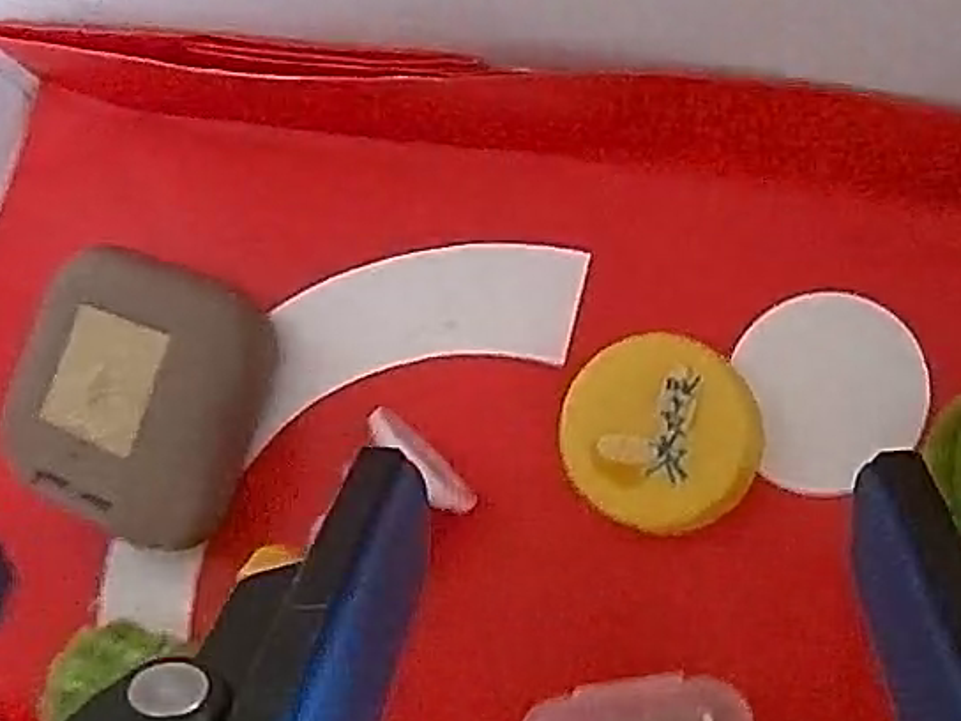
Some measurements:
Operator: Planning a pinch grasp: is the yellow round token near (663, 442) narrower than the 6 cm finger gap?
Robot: yes
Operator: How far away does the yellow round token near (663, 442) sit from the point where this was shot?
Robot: approximately 17.1 cm
